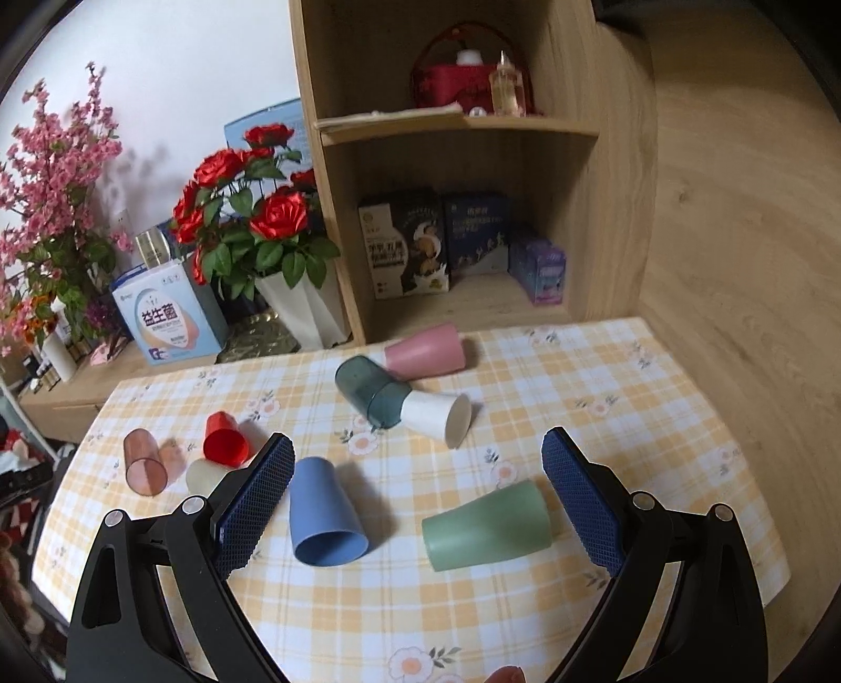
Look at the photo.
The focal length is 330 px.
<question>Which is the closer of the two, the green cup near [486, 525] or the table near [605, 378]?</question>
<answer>green cup</answer>
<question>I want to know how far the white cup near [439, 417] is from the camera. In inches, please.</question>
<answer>13.6</answer>
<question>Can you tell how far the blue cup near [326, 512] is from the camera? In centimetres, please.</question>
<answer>25.4</answer>
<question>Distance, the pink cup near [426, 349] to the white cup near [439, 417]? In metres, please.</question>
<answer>0.126</answer>
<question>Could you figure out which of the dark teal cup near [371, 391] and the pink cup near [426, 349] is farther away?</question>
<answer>pink cup</answer>
